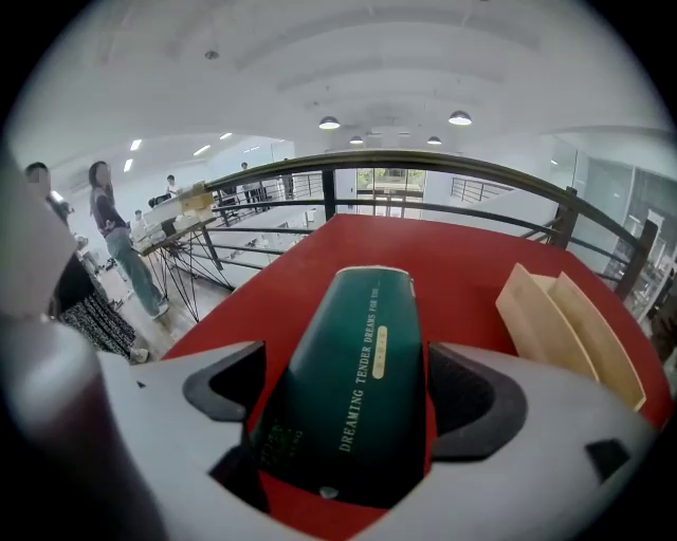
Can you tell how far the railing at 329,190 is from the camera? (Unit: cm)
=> 77.9 cm.
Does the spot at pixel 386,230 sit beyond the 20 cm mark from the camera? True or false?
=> True.
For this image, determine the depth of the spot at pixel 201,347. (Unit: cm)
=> 16.9 cm.
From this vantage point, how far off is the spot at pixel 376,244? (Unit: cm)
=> 42.0 cm.
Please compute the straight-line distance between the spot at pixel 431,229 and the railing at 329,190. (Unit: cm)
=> 53.3 cm.
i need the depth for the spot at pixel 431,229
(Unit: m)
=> 0.512 m.
